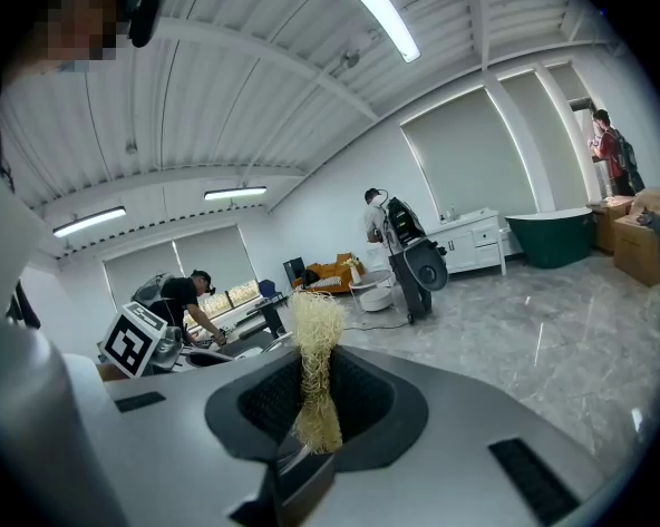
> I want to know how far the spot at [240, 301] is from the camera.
Approx. 409 centimeters.
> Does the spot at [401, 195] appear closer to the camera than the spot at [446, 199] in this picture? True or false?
False.
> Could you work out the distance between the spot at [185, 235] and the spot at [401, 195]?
Approx. 466 centimeters.
